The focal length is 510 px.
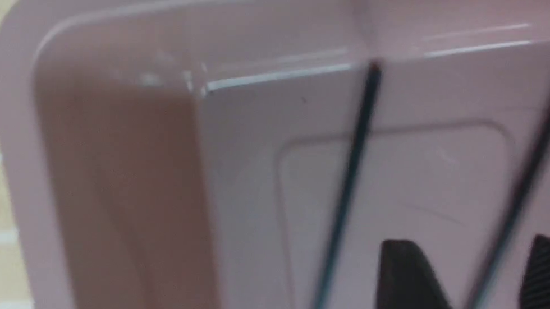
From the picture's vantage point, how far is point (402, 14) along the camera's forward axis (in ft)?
0.596

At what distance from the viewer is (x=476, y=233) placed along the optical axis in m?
0.234

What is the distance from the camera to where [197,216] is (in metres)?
0.237

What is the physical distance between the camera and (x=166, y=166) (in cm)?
21.4

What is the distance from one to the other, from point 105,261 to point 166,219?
0.040 m

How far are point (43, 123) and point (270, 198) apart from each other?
4.57 inches

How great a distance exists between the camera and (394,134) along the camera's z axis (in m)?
0.229

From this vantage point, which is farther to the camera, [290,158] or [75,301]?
[290,158]

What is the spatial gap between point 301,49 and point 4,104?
0.121m

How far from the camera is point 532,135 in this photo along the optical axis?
8.75 inches

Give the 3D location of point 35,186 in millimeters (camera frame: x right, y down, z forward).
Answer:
(-73, 10, 155)

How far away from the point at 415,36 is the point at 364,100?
35 millimetres

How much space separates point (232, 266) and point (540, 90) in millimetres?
162

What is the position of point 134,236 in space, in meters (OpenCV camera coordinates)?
(-0.053, 0.031, 0.192)

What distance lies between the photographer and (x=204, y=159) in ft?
0.793

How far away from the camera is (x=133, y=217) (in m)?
0.192

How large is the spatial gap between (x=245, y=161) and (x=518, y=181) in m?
0.123

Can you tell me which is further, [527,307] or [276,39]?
[276,39]

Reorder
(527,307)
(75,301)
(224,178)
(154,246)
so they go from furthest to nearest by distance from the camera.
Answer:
(224,178)
(154,246)
(75,301)
(527,307)

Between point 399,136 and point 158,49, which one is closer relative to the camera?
point 158,49

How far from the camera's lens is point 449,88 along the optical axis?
0.730ft

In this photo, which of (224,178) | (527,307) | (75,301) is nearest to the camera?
(527,307)

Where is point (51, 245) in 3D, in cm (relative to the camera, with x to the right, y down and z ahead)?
(-6.9, 2.8, 15.8)
